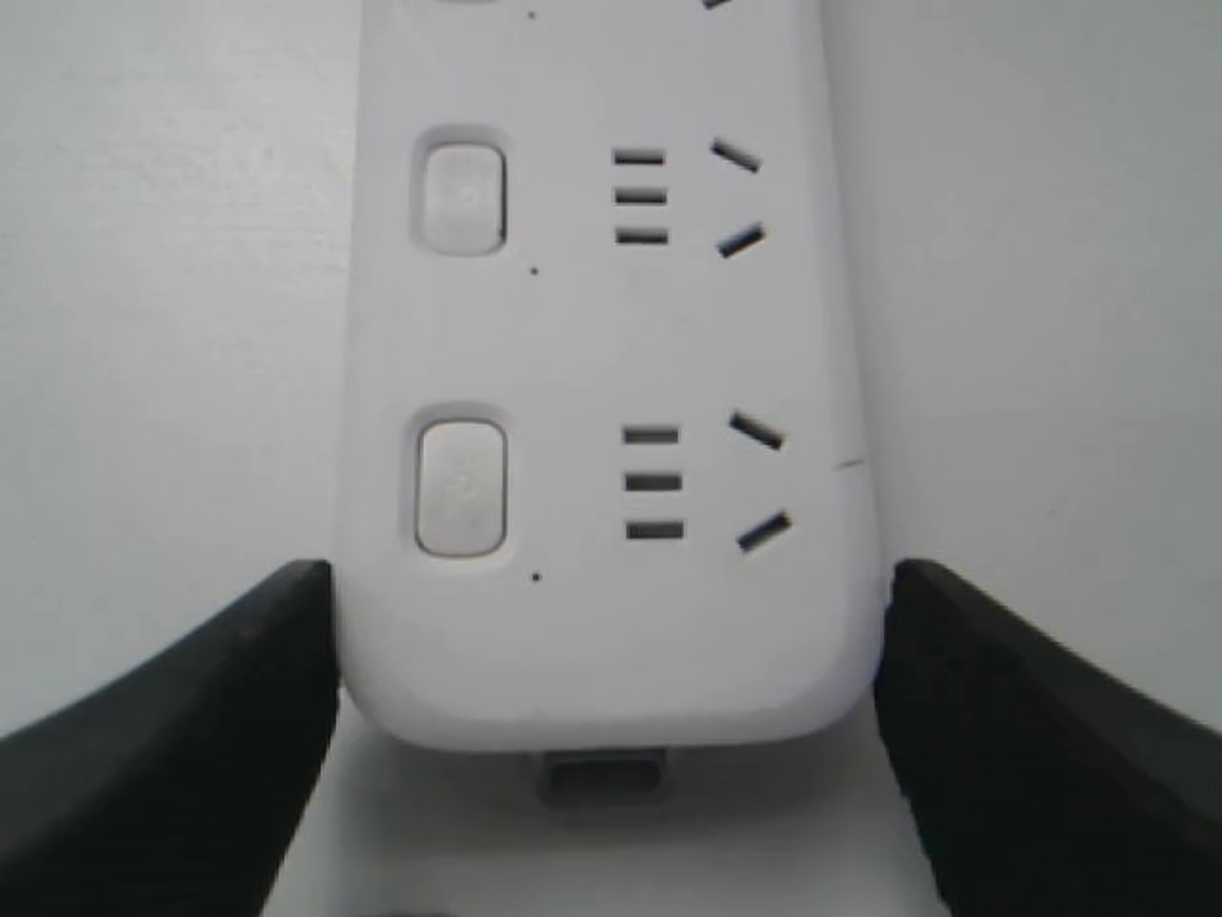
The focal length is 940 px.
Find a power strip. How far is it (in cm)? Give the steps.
Position in the image: (608, 535)
Edges: (350, 375), (856, 375)
Apparent size = 856 - 350 = 506 px
True size ~ 7.0 cm
Depth = focal length * true size / apparent size = 940 * 7.0 / 506 = 13.0 cm
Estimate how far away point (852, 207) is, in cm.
17.5
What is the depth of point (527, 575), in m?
0.12
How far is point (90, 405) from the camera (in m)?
0.15
